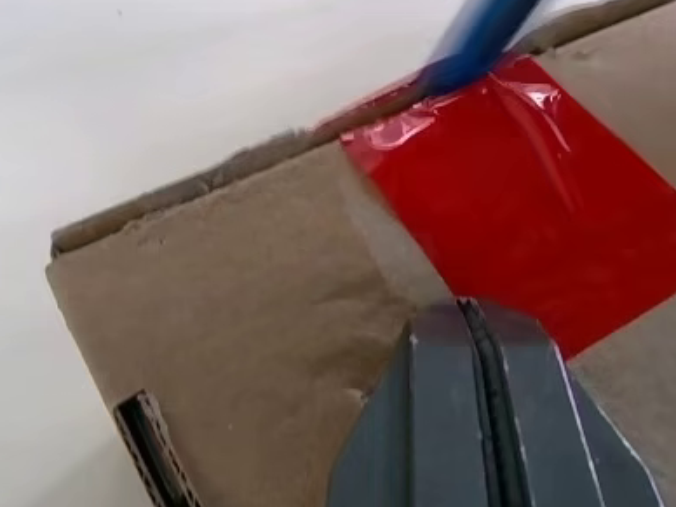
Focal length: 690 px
Q: I need to know which is nearer the camera, point column 119, row 405 or point column 605, row 107.
A: It's point column 119, row 405.
Q: Estimate the distance from the camera to point column 574, row 434.
A: Maybe 6.3 cm.
Q: What's the z-distance of point column 420, row 441 from the camera?
A: I'd estimate 6.2 cm.
Q: Which is nearest the camera out of point column 417, row 453 and point column 652, row 333?
A: Point column 417, row 453 is nearer the lens.
Q: What is the distance between the camera and point column 540, row 293?
A: About 10.9 cm.
Q: Measure the straight-line distance from point column 540, row 293 to point column 605, row 107.
A: Roughly 4.8 cm.
Q: Let me check the distance from point column 574, row 434 to point column 417, row 453.
A: Straight line: 1.6 cm.
